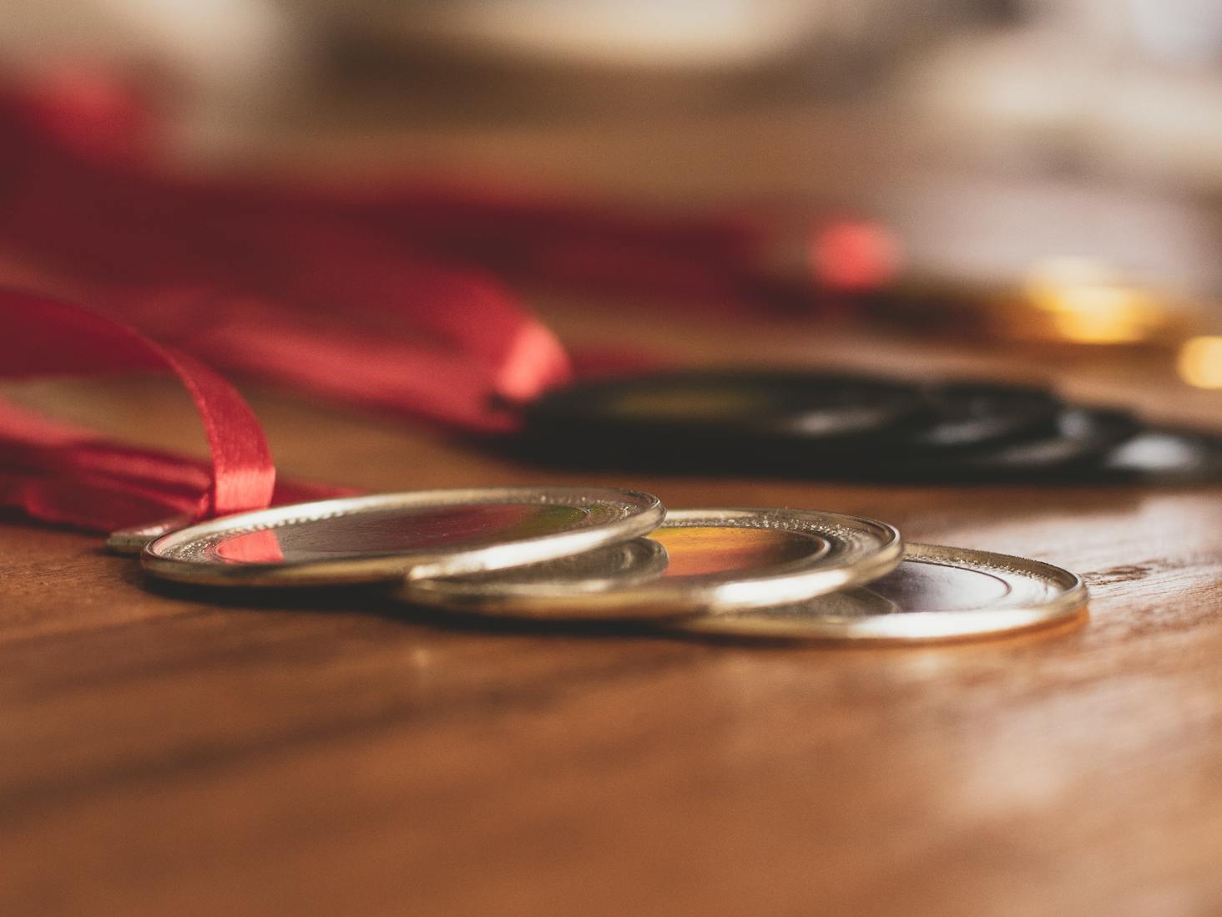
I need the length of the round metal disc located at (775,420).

From one end to the other, the round metal disc located at (775,420) is roughly 6.4 cm.

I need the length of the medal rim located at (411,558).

From one end to the other, the medal rim located at (411,558) is roughly 4.8 cm.

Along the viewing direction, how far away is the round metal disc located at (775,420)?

The camera's distance to the round metal disc located at (775,420) comes out to 30.6 cm.

